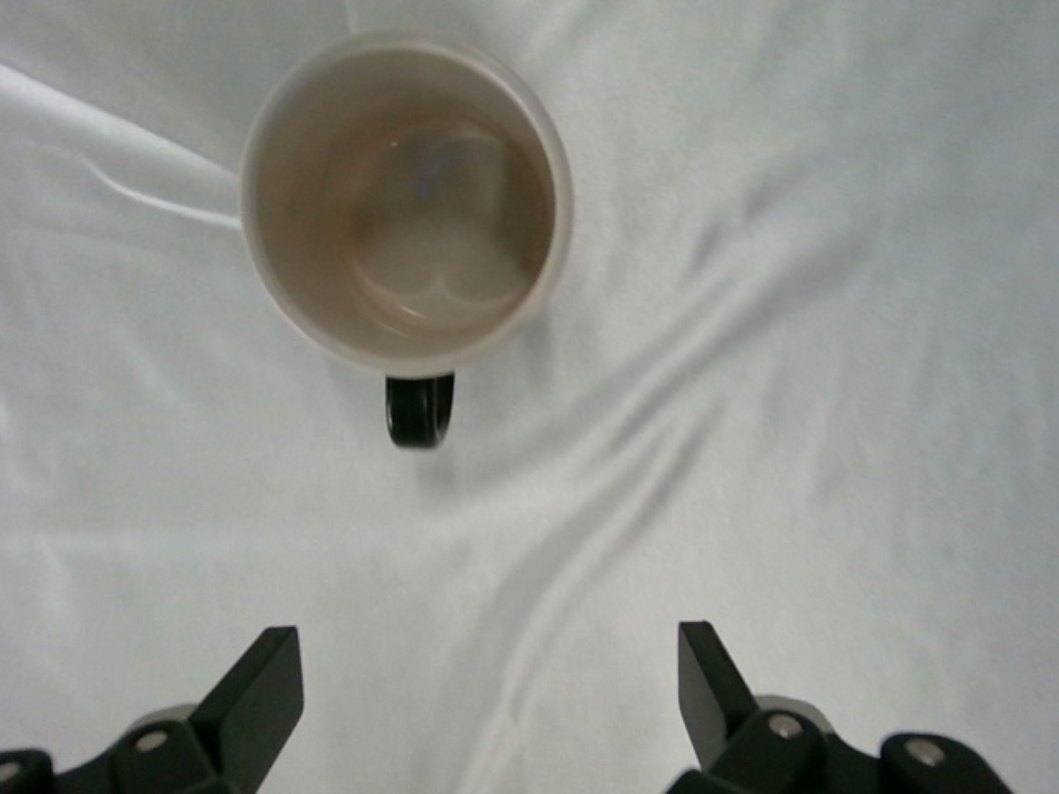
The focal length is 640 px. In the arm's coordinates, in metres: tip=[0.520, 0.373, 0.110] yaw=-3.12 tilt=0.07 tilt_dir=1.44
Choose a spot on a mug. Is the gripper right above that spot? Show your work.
Mug: pixel (404, 200)
Where the gripper would land: (508, 489)
Gap right in the picture ≈ -0.037 m
Gap up in the picture ≈ 0.120 m
Picture right, in the arm's axes = (cos(yaw), sin(yaw)) = (cos(-3.12), sin(-3.12)) = (-1.000, -0.022)
Picture up, in the arm's axes = (-sin(yaw), cos(yaw)) = (0.022, -1.000)
Move = gap right × picture right + gap up × picture up = -0.037 × (-1.000, -0.022) + 0.120 × (0.022, -1.000) = (0.040, -0.119) m
Goal = tip + move = (0.520, 0.373) + (0.040, -0.119) = (0.560, 0.254) m
Distance to move = √(0.040² + (-0.119)²) = 0.126 m
Lined up (within 0.02 m)? 0.126 ≥ 0.02, so no
